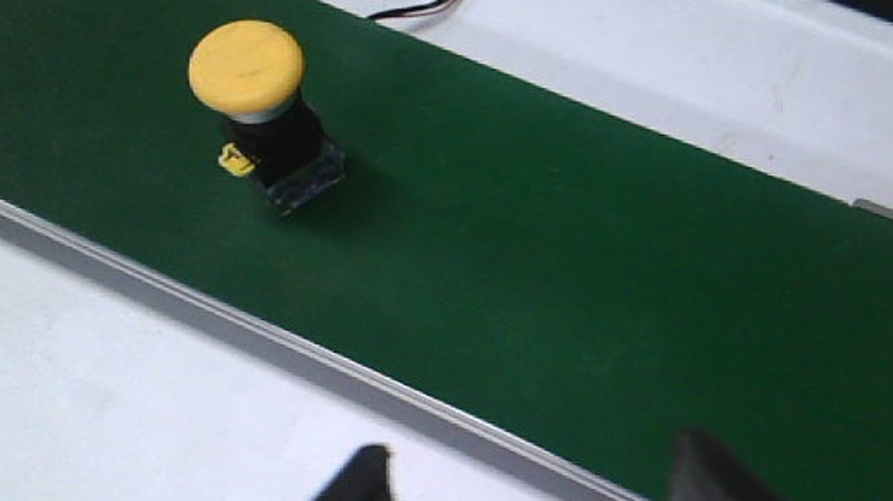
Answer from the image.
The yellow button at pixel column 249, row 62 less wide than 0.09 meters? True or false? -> True
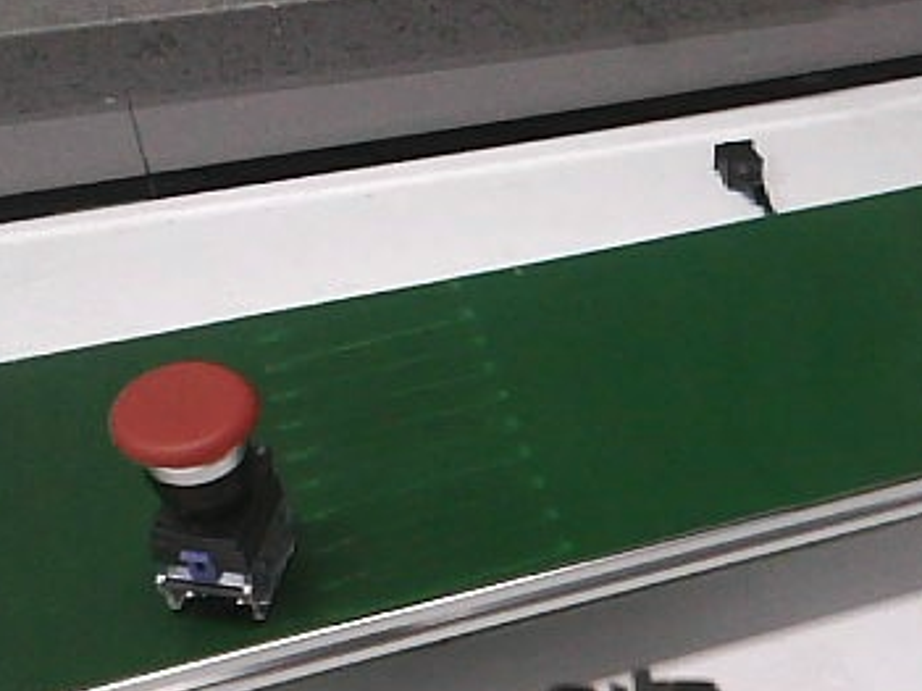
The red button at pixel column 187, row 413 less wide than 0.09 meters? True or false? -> True
